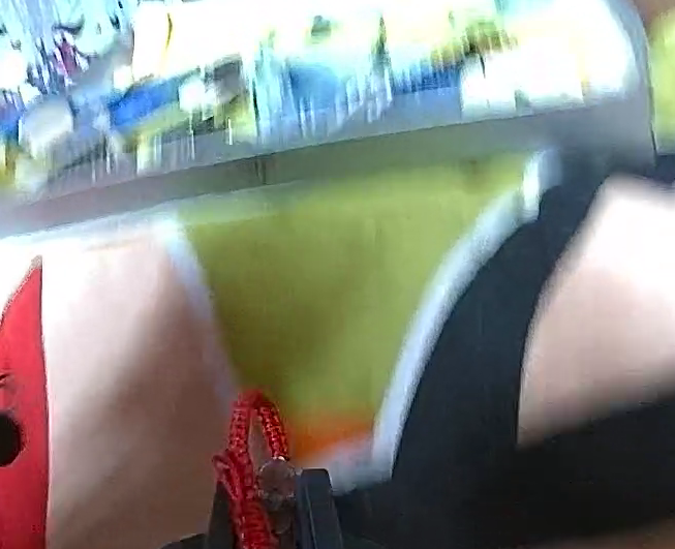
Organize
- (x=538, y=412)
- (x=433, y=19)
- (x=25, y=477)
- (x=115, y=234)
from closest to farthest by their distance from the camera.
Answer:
(x=538, y=412), (x=25, y=477), (x=115, y=234), (x=433, y=19)

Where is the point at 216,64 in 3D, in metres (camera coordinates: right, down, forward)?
(-0.083, -0.151, 0.431)

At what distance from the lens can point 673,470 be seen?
0.165m

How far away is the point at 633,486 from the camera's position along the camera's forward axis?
0.551 ft

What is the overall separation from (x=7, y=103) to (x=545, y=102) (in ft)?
4.362

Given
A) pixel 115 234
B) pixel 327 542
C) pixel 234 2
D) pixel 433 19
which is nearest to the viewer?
pixel 327 542

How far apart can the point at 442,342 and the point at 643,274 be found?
0.076 meters

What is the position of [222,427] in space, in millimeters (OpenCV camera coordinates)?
(-44, 59, 239)

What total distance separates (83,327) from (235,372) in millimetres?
100

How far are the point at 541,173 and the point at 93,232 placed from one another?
0.220 meters

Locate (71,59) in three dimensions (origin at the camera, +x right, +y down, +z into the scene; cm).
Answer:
(-52.1, -44.3, 115.0)

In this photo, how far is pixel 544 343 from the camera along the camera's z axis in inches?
7.97

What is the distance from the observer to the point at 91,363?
0.282 m

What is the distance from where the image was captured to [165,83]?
43.4 cm

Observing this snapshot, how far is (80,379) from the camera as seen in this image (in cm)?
28.0

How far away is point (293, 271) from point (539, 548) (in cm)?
14.1

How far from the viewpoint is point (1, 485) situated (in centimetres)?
26.1

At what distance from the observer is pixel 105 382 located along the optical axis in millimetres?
275

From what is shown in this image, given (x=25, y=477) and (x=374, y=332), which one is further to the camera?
(x=25, y=477)

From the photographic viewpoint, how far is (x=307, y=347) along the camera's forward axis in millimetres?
233

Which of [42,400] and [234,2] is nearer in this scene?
[42,400]

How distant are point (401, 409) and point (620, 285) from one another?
0.287ft
